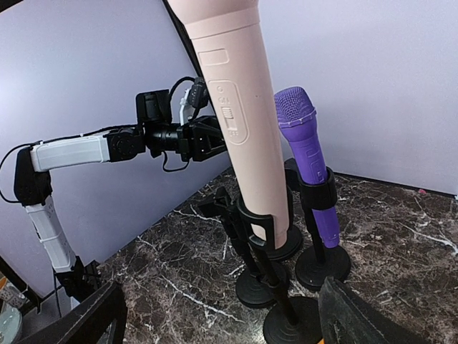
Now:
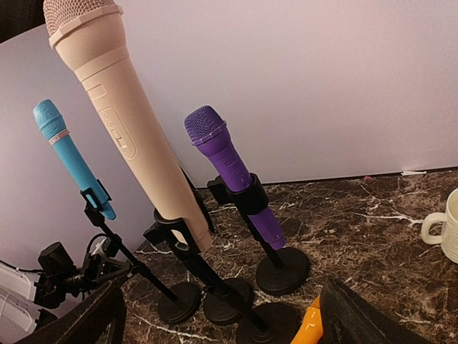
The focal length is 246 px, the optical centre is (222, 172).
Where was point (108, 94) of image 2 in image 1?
[231, 63]
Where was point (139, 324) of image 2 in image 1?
[166, 287]
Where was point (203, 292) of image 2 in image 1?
[238, 269]
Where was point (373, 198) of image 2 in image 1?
[424, 214]
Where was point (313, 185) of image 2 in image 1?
[367, 185]
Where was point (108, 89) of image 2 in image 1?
[232, 58]
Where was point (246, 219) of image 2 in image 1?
[307, 211]
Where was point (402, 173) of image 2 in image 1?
[455, 197]
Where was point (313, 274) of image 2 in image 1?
[352, 278]
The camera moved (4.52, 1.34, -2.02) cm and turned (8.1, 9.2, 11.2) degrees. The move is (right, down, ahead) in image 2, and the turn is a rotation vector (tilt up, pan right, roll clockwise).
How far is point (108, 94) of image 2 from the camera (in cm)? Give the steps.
Match in image 1: (231, 63)
Lens distortion: too large to triangulate
Depth by eye ≈ 12.8 cm
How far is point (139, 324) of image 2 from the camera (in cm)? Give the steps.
Match in image 1: (166, 287)
Lens distortion: too large to triangulate
Depth by eye ≈ 49.5 cm
